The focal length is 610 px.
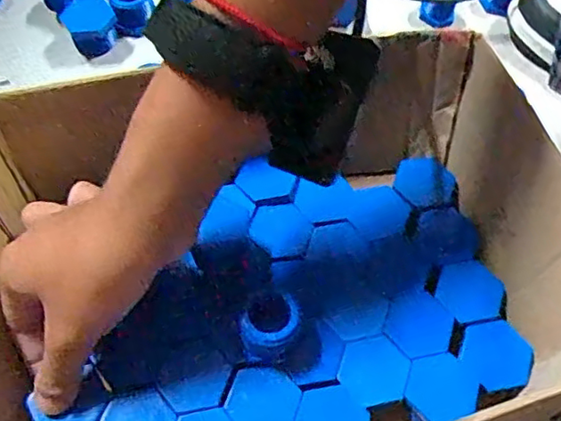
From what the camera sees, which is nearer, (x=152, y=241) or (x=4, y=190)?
(x=152, y=241)

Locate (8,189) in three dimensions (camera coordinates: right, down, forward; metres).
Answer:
(-0.152, -0.012, 0.343)

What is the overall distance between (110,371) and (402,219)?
0.601ft

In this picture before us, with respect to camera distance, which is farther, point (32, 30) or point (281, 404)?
point (32, 30)

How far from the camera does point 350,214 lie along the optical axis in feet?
1.21

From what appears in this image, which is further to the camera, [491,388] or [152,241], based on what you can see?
[491,388]

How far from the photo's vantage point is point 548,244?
12.21 inches

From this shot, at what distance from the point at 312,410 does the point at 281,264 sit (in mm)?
80

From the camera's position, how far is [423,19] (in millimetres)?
499

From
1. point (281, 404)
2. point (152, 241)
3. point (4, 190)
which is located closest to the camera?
point (152, 241)

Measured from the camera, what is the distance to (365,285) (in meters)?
0.34

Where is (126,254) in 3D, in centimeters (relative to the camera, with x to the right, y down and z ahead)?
(-6.3, 1.8, 25.0)

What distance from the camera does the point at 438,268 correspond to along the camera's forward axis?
13.69 inches

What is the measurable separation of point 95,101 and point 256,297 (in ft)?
0.45

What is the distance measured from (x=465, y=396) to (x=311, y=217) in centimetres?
13.1

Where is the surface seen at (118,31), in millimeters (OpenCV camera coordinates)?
(-124, -138, 467)

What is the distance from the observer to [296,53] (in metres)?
0.24

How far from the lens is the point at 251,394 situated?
31.0 centimetres

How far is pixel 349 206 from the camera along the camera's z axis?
369mm

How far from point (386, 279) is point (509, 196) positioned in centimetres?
8.3

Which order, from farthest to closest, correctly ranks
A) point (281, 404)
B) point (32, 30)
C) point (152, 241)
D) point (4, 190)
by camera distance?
point (32, 30) → point (4, 190) → point (281, 404) → point (152, 241)

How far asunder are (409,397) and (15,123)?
0.25 meters

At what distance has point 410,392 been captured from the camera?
31.5 cm
